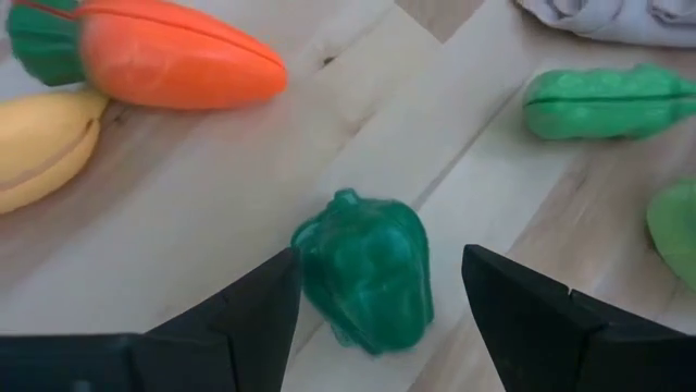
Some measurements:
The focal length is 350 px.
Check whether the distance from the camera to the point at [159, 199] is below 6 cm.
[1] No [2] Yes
1
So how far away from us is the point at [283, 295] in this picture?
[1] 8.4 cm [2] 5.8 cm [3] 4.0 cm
1
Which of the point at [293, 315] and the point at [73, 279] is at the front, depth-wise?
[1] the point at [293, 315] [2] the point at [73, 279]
1
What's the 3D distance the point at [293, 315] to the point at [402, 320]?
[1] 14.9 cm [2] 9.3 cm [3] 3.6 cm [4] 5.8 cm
3
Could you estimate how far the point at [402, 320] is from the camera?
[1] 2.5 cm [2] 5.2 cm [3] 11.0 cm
3
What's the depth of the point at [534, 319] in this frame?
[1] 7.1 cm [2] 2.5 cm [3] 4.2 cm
1
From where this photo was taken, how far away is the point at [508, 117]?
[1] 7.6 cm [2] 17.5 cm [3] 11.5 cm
2
